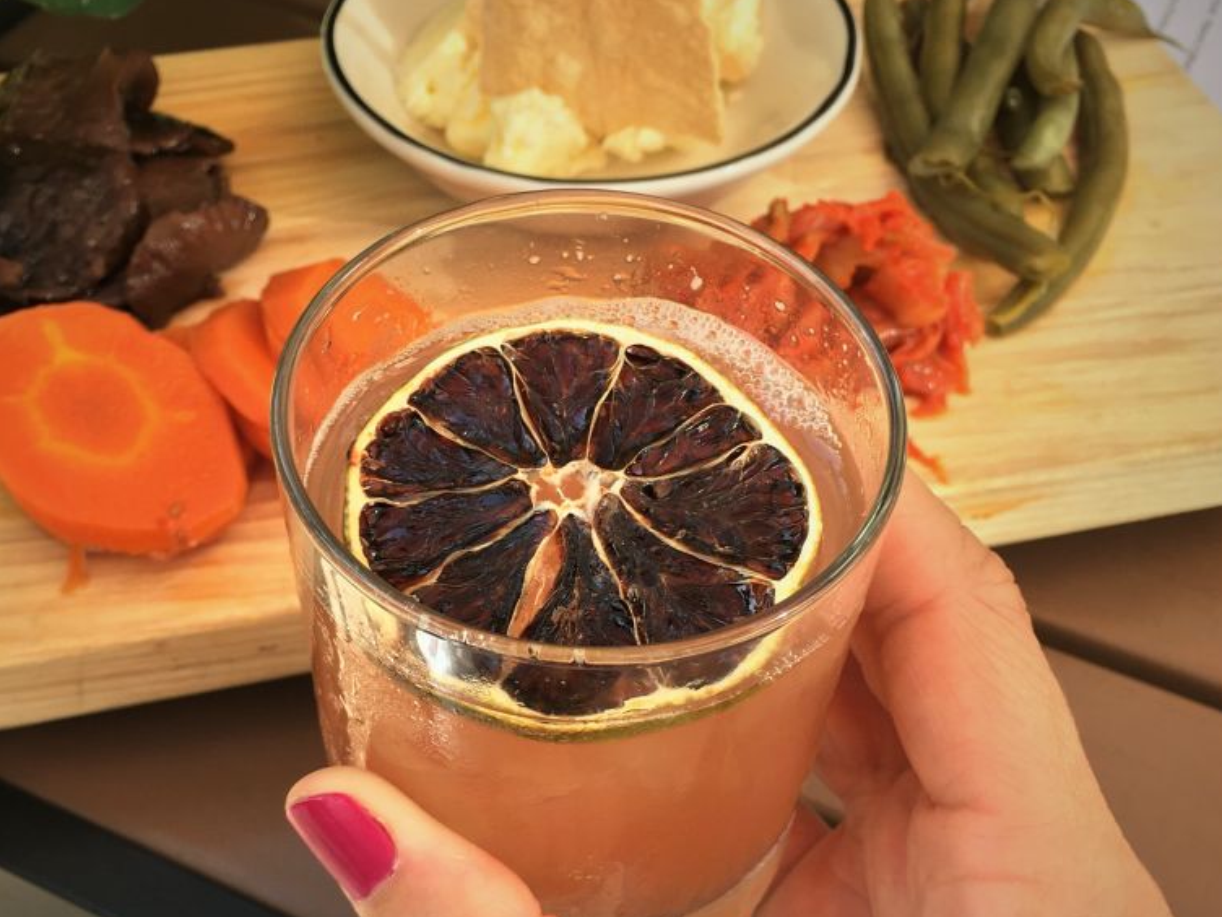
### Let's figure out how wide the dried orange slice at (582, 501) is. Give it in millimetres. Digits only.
64

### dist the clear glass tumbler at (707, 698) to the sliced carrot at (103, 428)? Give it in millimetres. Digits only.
154

